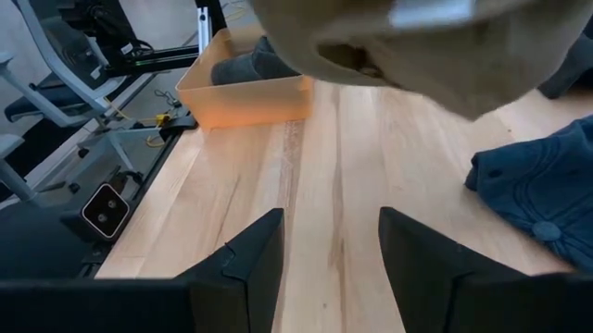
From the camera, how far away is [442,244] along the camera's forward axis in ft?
0.238

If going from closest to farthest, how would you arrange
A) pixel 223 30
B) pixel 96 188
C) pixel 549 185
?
pixel 549 185 < pixel 96 188 < pixel 223 30

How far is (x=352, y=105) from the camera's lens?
42.4cm

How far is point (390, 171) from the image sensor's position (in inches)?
12.54

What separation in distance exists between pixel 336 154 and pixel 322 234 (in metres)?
0.113

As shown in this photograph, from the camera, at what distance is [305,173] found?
0.338 m

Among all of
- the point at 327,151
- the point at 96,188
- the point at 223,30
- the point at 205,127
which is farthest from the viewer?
the point at 223,30

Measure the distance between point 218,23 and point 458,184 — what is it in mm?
513

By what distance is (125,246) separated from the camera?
301mm

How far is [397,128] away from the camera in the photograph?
371mm

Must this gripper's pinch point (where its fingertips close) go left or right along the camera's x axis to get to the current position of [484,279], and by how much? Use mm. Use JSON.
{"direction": "right", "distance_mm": 24}

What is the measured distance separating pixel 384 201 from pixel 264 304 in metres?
0.235

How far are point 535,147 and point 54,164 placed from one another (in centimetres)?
253.1

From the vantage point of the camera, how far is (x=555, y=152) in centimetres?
24.1

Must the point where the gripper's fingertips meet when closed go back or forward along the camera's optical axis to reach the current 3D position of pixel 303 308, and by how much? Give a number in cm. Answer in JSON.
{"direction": "forward", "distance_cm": 11.8}

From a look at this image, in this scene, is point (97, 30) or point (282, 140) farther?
point (97, 30)

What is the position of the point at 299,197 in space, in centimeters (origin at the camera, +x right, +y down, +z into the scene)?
(0.2, 3.0, 31.3)

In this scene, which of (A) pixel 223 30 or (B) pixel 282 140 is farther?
(A) pixel 223 30

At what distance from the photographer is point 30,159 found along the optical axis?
1.868 metres

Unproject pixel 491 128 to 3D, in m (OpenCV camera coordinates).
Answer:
(0.223, -0.047, 0.343)

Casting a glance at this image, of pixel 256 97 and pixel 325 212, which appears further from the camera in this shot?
pixel 256 97

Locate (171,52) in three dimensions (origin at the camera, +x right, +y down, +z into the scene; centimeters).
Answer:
(-27.8, -25.7, 65.9)

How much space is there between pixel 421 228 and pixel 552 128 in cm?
35.2

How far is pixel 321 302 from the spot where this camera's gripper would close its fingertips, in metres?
0.146

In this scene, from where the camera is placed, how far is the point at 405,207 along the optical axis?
11.06 inches

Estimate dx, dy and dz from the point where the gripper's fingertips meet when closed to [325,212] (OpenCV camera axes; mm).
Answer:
(16, 24, 183)

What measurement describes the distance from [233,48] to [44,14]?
1.285m
